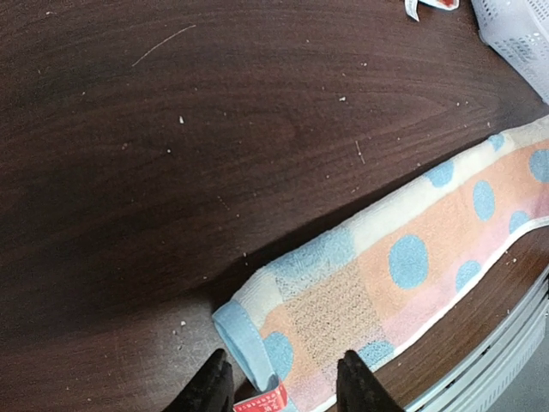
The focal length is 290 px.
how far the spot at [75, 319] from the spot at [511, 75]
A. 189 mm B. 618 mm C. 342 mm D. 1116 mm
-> B
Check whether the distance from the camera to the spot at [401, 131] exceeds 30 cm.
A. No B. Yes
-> A
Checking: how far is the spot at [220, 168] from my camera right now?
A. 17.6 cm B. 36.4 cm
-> A
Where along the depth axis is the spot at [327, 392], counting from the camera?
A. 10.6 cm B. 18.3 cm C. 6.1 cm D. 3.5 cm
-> B
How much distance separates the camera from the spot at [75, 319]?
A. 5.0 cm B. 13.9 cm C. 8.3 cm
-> B
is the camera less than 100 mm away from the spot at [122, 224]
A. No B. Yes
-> A
